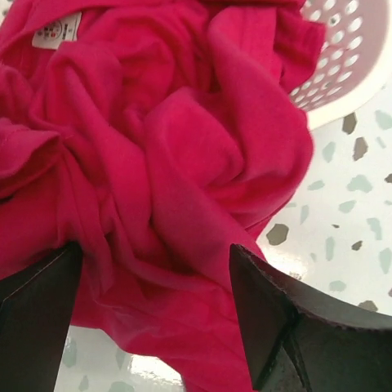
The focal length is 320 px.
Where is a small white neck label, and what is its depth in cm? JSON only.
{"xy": [56, 31], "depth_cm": 20.1}
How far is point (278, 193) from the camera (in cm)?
14.8
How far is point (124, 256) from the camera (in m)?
0.139
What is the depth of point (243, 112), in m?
0.144
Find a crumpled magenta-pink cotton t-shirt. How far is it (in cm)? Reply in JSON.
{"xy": [150, 163], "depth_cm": 13.0}
